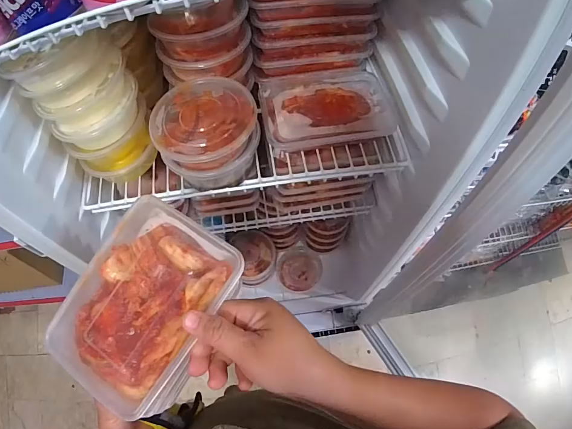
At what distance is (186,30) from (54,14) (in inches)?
6.72

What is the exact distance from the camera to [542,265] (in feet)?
4.662

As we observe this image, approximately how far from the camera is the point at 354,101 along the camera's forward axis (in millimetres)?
487

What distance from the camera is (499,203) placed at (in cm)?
29.6

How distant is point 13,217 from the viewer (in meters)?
0.339

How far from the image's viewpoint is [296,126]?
1.555 ft

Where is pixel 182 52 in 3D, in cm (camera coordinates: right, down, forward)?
(-11.6, -19.1, 39.4)

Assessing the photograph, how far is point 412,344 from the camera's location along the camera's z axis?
132.1 cm

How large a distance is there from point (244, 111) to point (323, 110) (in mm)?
135

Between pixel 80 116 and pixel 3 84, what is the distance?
98 millimetres

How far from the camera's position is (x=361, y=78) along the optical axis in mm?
499

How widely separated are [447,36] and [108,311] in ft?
1.326

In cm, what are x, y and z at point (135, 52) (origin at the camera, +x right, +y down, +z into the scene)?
(-19.7, -22.4, 44.2)

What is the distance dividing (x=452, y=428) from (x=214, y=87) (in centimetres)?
42.5

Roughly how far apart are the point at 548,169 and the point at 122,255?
0.365m

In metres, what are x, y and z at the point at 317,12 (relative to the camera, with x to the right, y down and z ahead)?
(0.044, -0.258, 0.425)

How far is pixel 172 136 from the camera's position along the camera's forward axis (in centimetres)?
38.6

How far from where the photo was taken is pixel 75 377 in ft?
0.833
